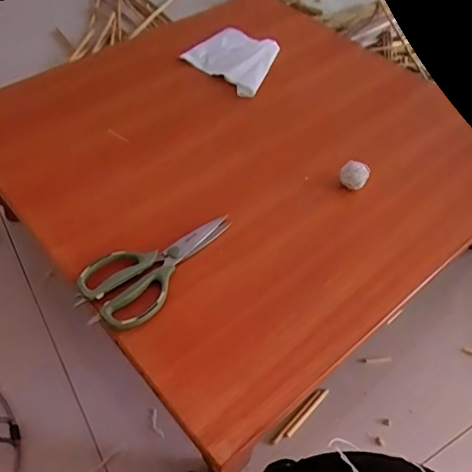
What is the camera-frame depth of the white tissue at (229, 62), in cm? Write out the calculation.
Edge pixels: (184, 52), (253, 97)
Real size parallel to the image plane ≈ 15.4 cm
Size in the image = √((253 − 184)² + (97 − 52)²) = 82 px
Focal length ≈ 490 px
Depth = focal length × real size / size in the image = 490 × 15.4 / 82 = 92.0 cm
